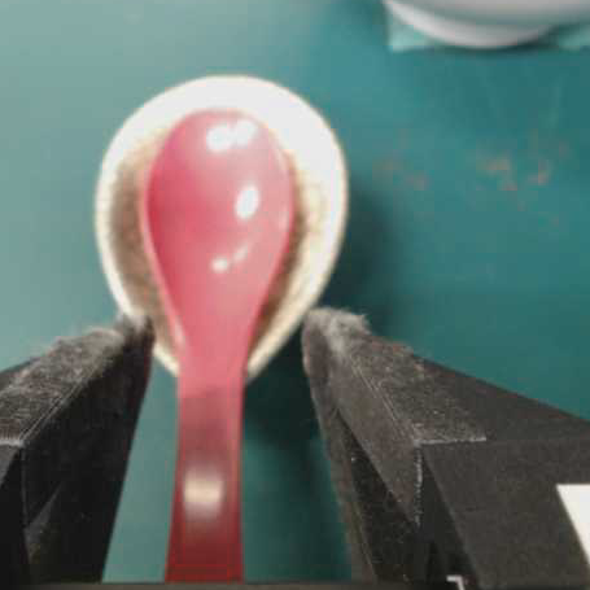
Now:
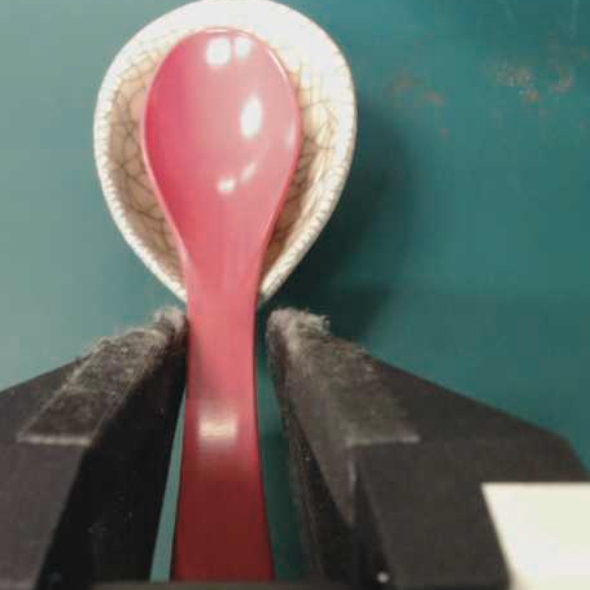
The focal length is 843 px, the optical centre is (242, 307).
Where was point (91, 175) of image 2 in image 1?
[90, 238]
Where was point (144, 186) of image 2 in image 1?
[141, 257]
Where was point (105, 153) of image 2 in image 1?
[107, 225]
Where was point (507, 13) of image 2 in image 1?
[492, 104]
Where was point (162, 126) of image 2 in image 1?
[163, 201]
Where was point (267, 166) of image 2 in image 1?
[261, 246]
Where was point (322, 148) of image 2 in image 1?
[312, 230]
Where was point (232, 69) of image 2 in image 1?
[232, 147]
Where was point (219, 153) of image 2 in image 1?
[216, 230]
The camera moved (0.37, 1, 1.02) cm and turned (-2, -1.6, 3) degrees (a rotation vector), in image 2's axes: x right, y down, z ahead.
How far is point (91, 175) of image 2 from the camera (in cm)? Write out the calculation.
In image 1: (90, 238)
Lens distortion: small
With the camera's turn undone = (90, 238) rotated by (2, 1.6, -3) degrees = (110, 216)
Parallax in y = 216 − 175 = 41 px
Pixels from centre = 216 − 307 = -91 px
Depth = (focal length × move down − pixels from centre × move ahead) / parallax = (843 × 1 − (-91) × 1.02) / 41 = (843 − (-92.82)) / 41 = 935.82 / 41 = 22.8 cm
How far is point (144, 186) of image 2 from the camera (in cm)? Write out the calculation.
In image 1: (141, 257)
Lens distortion: small
With the camera's turn undone = (141, 257) rotated by (2, 1.6, -3) degrees = (161, 232)
Parallax in y = 232 − 186 = 46 px
Pixels from centre = 232 − 307 = -75 px
Depth = (focal length × move down − pixels from centre × move ahead) / parallax = (843 × 1 − (-75) × 1.02) / 46 = (843 − (-76.5)) / 46 = 919.5 / 46 = 20.0 cm
